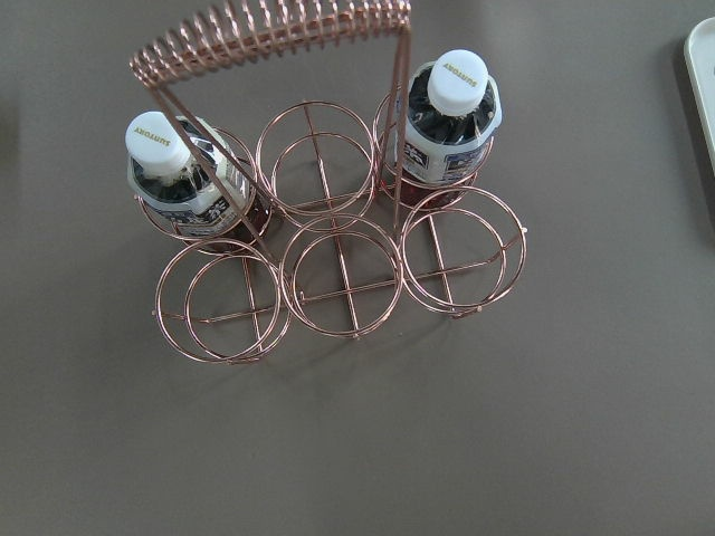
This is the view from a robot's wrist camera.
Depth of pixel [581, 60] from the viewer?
50.4 cm or so.
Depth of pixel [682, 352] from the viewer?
45.7 cm or so.
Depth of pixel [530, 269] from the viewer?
47.3 cm or so.
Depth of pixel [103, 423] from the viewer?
46.0 cm or so.
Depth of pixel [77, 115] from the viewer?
50.9 cm or so.
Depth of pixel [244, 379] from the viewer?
46.4 cm or so.
